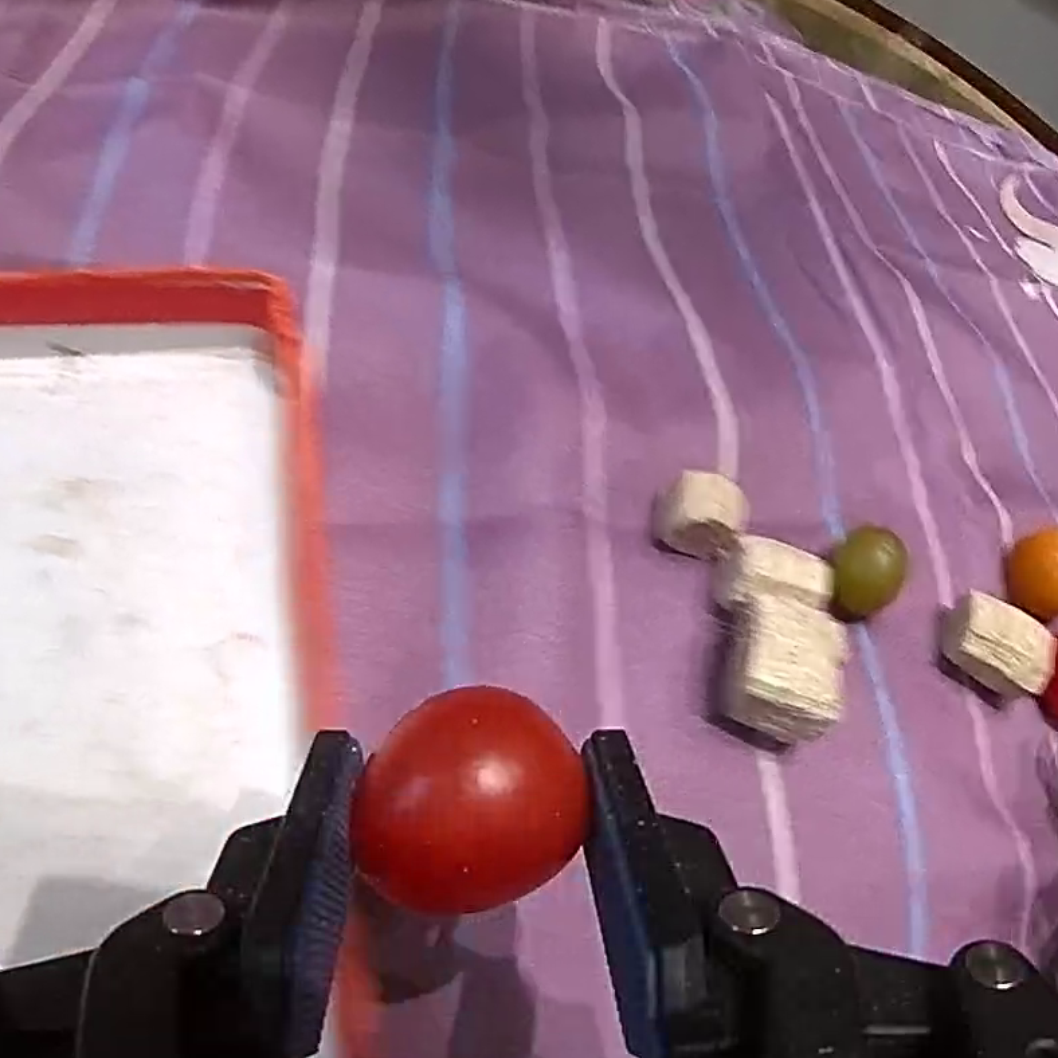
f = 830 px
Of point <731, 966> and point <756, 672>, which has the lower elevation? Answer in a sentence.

Point <756, 672> is lower.

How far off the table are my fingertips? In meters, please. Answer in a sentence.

The tips are 0.059 m up.

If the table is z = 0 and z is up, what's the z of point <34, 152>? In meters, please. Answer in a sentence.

It's 0.020 m up.

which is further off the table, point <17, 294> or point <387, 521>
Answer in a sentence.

Point <17, 294> is higher.

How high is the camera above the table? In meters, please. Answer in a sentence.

It's 0.188 m up.

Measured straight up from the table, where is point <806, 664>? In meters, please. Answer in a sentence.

Its height is 0.027 m.

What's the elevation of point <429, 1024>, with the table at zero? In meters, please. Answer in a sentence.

It's 0.000 m up.

